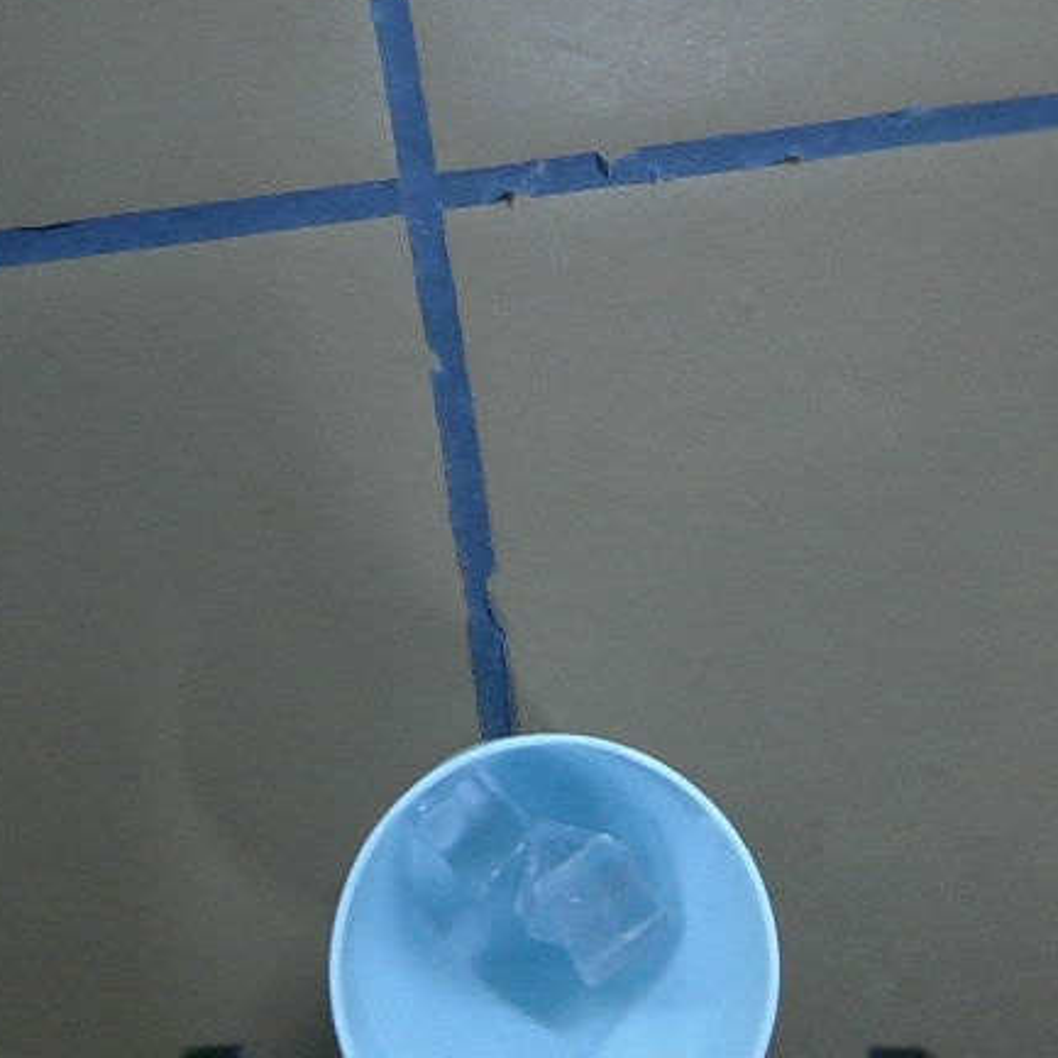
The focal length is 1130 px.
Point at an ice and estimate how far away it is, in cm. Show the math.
Pixel: (585, 900)
Edge pixels: (529, 842), (641, 954)
Size in pixels = √((641 - 529)² + (954 - 842)²) = 158 px
Physical size ≈ 3.6 cm
Depth = focal length · physical size / size in pixels = 1130 · 3.6 / 158 = 25.7 cm
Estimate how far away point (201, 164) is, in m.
0.292
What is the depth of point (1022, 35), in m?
0.305
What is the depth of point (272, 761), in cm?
27.5
